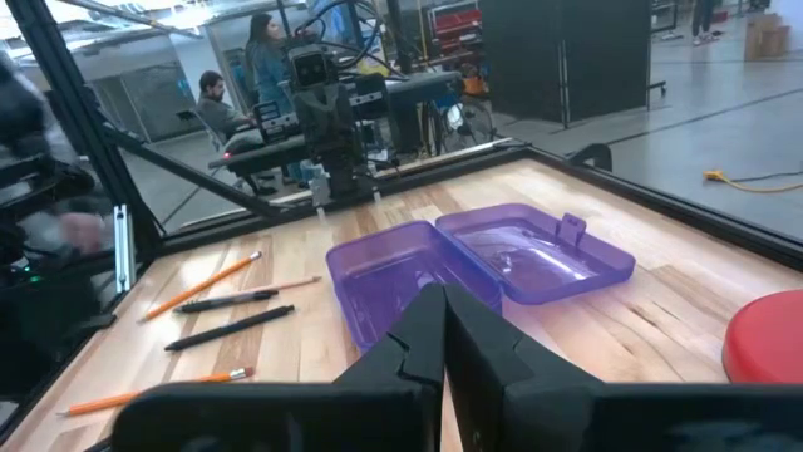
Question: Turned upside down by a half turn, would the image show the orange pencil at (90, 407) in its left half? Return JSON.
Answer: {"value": "no"}

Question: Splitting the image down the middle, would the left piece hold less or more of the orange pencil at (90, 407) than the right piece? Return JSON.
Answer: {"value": "more"}

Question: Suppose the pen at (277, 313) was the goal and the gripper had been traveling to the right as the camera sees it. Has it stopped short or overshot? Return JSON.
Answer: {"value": "overshot"}

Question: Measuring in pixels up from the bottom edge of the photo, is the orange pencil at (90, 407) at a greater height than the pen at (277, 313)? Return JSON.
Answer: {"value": "no"}

